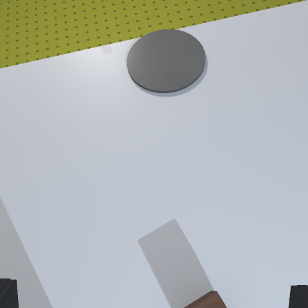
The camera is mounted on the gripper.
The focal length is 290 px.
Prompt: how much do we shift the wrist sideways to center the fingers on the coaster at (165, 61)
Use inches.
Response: 0.6 inches to the right, approximately.

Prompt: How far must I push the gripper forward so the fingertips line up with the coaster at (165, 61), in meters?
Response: Approximately 0.261 meters.

